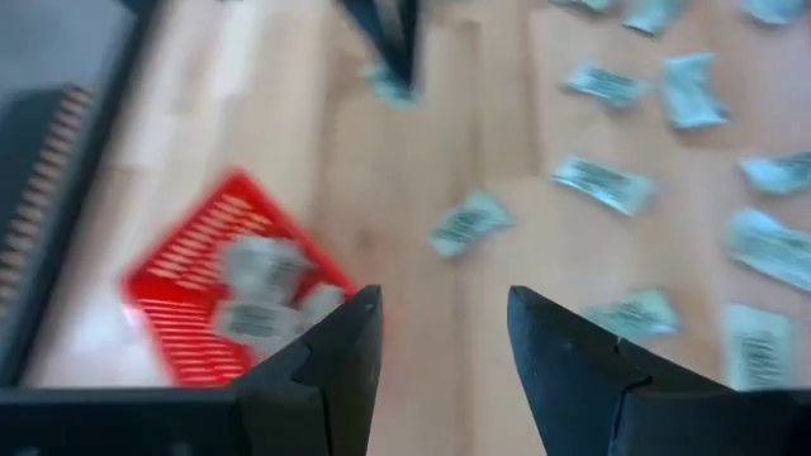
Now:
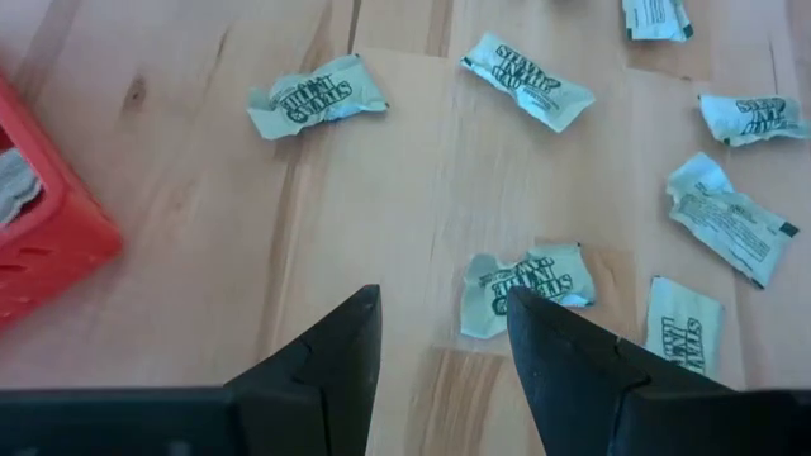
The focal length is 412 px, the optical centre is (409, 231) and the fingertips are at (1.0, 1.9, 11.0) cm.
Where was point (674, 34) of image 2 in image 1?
[712, 119]
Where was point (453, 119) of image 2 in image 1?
[557, 218]
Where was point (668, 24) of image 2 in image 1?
[705, 113]
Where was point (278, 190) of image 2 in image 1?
[457, 287]
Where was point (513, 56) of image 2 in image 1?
[588, 168]
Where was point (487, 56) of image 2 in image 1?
[569, 171]
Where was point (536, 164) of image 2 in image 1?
[620, 238]
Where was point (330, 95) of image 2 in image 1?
[475, 220]
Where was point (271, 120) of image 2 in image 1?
[444, 244]
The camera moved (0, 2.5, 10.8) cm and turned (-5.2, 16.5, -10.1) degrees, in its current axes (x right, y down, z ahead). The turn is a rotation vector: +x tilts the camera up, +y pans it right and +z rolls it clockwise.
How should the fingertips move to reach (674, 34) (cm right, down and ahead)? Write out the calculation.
Match in image 1: (712, 119)
Lens distortion: small
Without the rotation = (712, 119) rotated by (5.2, -16.5, 10.1) degrees = (577, 137)
Disparity in y = 137 - 34 = 103 px
Pixels from centre = 137 - 231 = -94 px
Depth = (focal length · move down - pixels from centre · move ahead) / disparity = (412 · 2.5 - (-94) · 10.8) / 103 = (1030 - (-1015.2)) / 103 = 2045.2 / 103 = 19.9 cm
Right of the camera ≈ 13.0 cm
Down from the camera ≈ -9.7 cm
From the fingertips = (right, down, depth) - fingertips = (13.0, -9.7, 19.9) - (1.0, 1.9, 11.0) = (12.0, -11.6, 8.9) cm
Between the fingers? no
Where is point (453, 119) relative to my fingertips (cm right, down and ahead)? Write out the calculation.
Match in image 1: (557, 218)
Lens distortion: small
Without the rotation = (557, 218) rotated by (5.2, -16.5, 10.1) degrees = (437, 197)
Disparity in y = 197 - 119 = 78 px
Pixels from centre = 197 - 231 = -34 px
Depth = (focal length · move down - pixels from centre · move ahead) / disparity = (412 · 2.5 - (-34) · 10.8) / 78 = (1030 - (-367.2)) / 78 = 1397.2 / 78 = 17.9 cm
Right of the camera = (x - centre x) · depth / focal length = (453 - 409) · 17.9 / 412 = 1.9 cm
Down from the camera = (y - centre y) · depth / focal length = (119 - 231) · 17.9 / 412 = -4.9 cm
From the fingertips = (right, down, depth) - fingertips = (1.9, -4.9, 17.9) - (1.0, 1.9, 11.0) = (0.9, -6.8, 6.9) cm
Between the fingers? no
